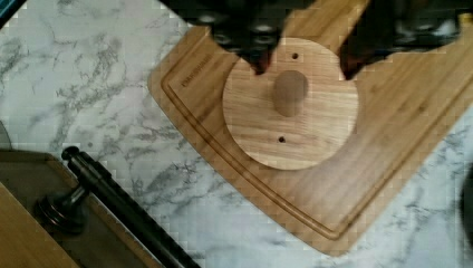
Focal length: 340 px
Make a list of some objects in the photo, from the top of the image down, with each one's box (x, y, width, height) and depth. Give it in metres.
wooden cutting board: [148, 0, 325, 256]; 0.380 m
round wooden disc: [223, 38, 135, 132]; 0.359 m
black metal rod: [62, 147, 138, 121]; 0.332 m
brown wooden tray: [0, 150, 162, 118]; 0.350 m
wooden cutting board: [0, 183, 78, 85]; 0.270 m
black knob: [35, 185, 54, 49]; 0.318 m

